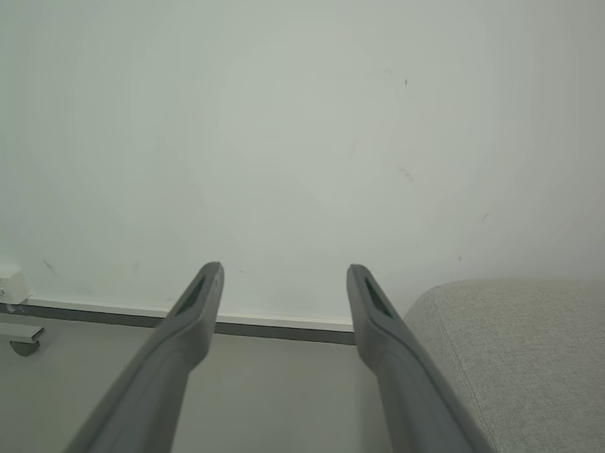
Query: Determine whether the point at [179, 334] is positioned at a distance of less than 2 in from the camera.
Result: no
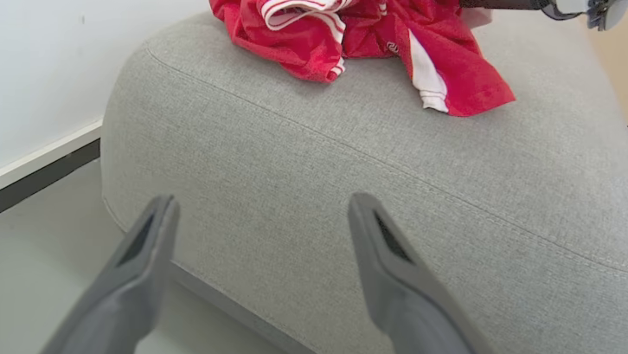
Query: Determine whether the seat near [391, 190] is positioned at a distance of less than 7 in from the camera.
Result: no
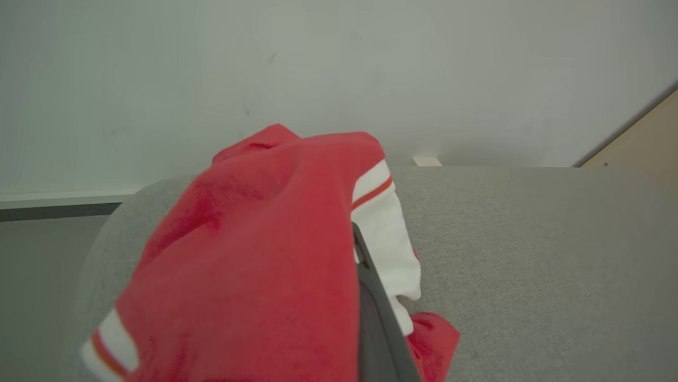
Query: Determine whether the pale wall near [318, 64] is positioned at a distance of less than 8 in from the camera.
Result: no
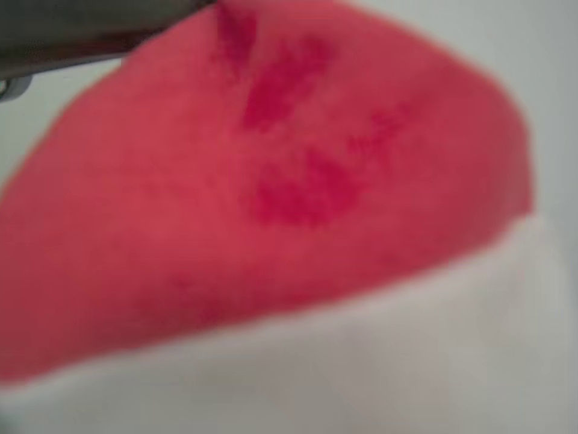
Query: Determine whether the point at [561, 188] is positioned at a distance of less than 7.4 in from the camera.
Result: no
